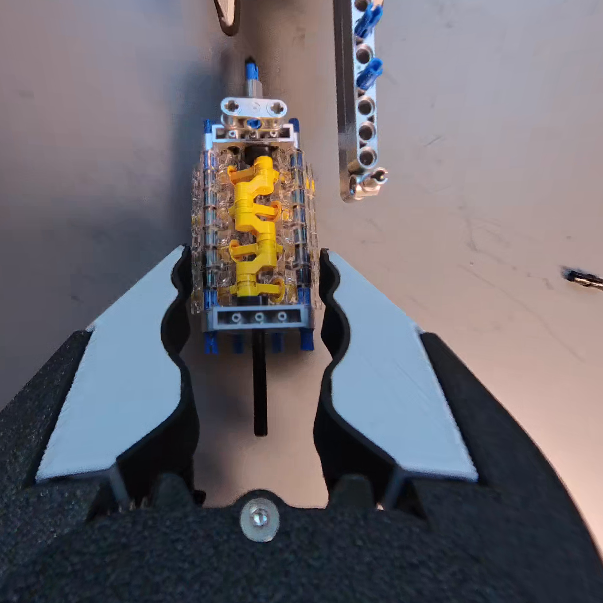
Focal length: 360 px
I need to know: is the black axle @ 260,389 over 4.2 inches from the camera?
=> Yes.
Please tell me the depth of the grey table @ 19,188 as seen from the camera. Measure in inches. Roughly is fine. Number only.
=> 6
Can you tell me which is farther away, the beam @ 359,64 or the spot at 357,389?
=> beam @ 359,64
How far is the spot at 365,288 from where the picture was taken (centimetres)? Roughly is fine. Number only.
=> 11
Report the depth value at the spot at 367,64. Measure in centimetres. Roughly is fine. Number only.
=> 11
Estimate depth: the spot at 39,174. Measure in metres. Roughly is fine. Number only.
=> 0.15
